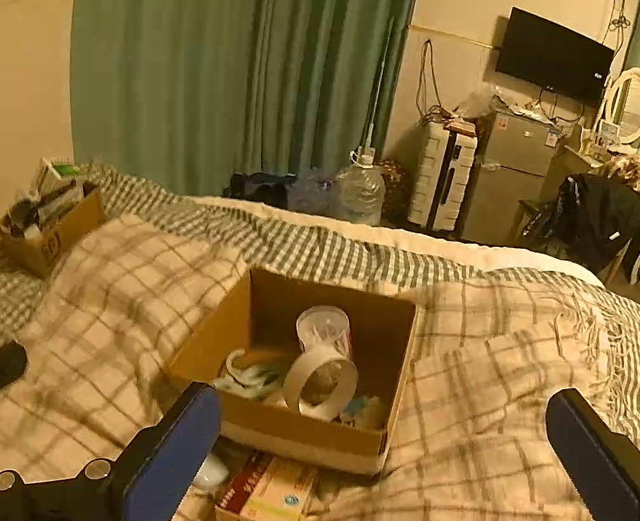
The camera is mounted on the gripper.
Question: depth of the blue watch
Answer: Not in view

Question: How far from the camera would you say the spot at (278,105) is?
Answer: Roughly 2.43 metres

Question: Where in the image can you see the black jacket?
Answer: (601,217)

